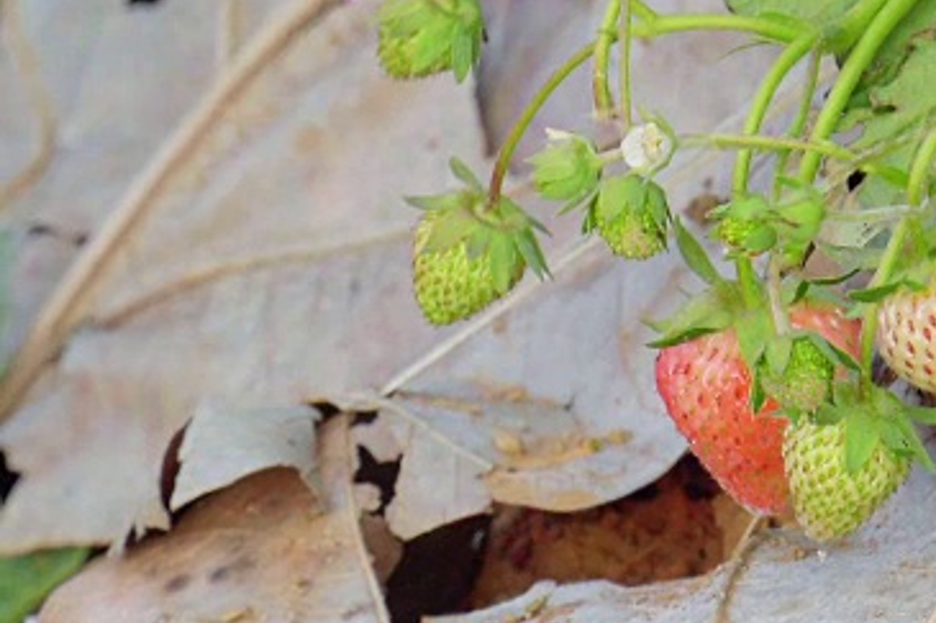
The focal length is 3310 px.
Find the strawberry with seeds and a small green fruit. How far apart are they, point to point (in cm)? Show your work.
Strawberry with seeds: pixel (729, 408), depth ≈ 48.7 cm
Small green fruit: pixel (457, 273), depth ≈ 49.3 cm
Offset across the image ≈ 4.5 cm
Depth offset = 49.3 - 48.7 = 0.6 cm
Total distance = sqrt(offset across the image^2 + depth offset^2) = sqrt(4.5^2 + 0.6^2) = 4.5 cm
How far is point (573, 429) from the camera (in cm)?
57.4
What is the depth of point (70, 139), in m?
0.71
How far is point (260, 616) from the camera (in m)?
0.54
